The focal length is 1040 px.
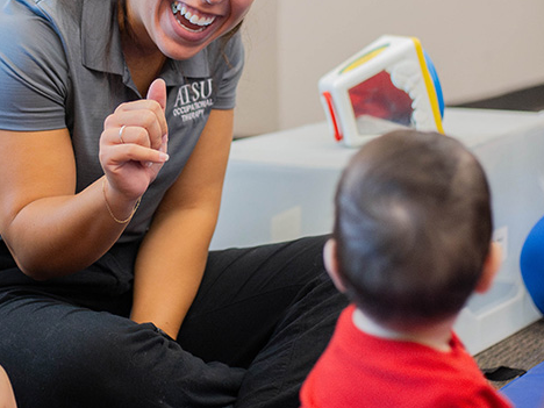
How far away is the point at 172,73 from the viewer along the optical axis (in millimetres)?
1355

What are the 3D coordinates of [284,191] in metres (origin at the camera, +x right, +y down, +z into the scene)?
(0.02, -0.02, 1.69)

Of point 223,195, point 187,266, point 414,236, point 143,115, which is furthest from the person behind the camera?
point 223,195

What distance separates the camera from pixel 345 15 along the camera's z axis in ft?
10.7

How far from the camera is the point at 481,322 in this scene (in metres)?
1.72

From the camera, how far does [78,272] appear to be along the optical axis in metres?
1.31

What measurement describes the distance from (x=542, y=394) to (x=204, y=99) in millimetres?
580

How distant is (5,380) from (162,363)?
7.4 inches

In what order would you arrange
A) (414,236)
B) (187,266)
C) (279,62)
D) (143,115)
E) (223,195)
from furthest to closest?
(279,62) > (223,195) > (187,266) > (143,115) > (414,236)

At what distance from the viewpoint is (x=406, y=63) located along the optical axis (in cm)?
179

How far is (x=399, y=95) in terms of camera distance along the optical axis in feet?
5.96

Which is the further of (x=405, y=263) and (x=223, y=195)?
(x=223, y=195)

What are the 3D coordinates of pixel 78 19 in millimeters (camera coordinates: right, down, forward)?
(-240, -229, 1277)

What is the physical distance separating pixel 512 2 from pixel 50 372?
11.1 feet

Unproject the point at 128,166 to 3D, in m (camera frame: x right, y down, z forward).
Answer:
(-0.15, -0.04, 1.09)

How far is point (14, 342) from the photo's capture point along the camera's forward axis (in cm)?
118

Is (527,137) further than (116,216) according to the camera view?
Yes

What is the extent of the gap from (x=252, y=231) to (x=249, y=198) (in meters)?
0.06

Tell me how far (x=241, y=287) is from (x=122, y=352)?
0.29 meters

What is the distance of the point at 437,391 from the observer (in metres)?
0.69

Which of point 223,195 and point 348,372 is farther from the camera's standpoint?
point 223,195

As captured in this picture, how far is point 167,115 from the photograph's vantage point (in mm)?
1350

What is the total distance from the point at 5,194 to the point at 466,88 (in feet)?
9.75
